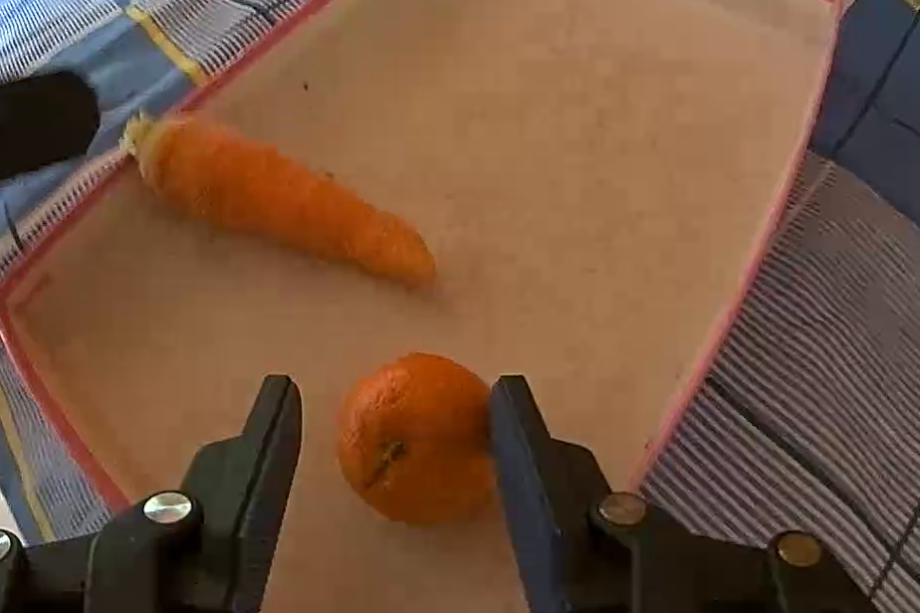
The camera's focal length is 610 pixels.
Q: Would the carrot make it through a 1.4 centimeters-wide passage?
A: No
Q: What's the camera's distance to the pink-rimmed tray, in cm? A rough figure will do. Digits only.
A: 22
Q: How far does the carrot lie from the point of view of this shot, in cm? A rough figure will do. Digits only.
A: 18
